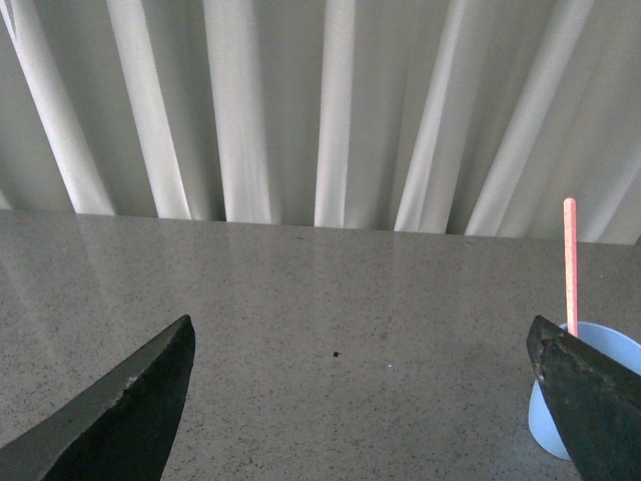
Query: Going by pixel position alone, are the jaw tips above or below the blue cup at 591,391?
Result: above
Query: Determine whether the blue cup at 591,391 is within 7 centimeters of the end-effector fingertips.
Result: yes
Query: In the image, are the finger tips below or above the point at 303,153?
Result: below
